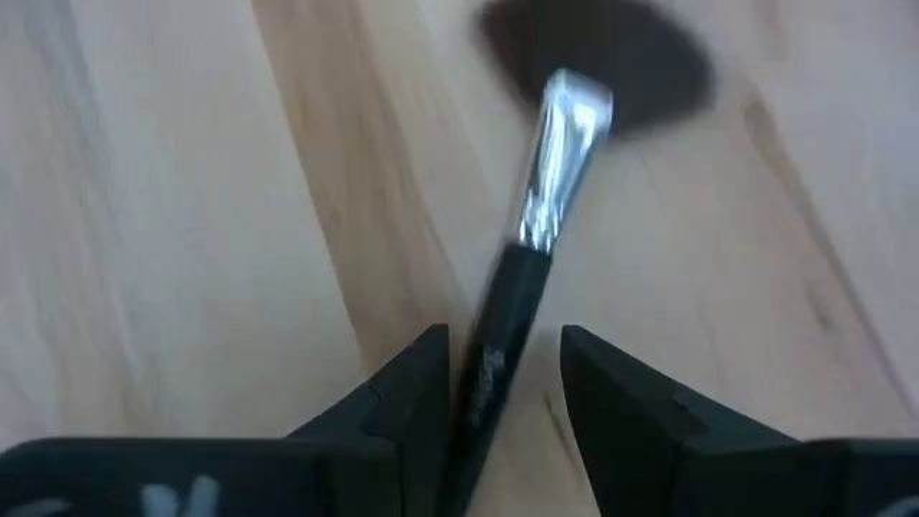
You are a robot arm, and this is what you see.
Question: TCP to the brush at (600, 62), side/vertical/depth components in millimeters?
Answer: 28 mm right; 62 mm up; 42 mm forward.

